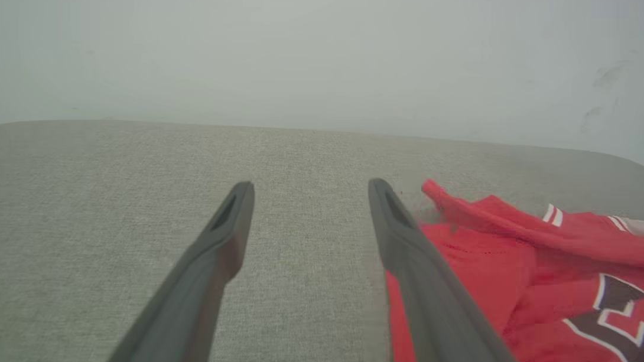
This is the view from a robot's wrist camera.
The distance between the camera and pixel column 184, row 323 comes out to 5.9cm.
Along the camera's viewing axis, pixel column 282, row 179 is 30.3cm out.
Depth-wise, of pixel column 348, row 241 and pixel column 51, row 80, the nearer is pixel column 348, row 241.
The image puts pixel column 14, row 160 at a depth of 28.8cm.
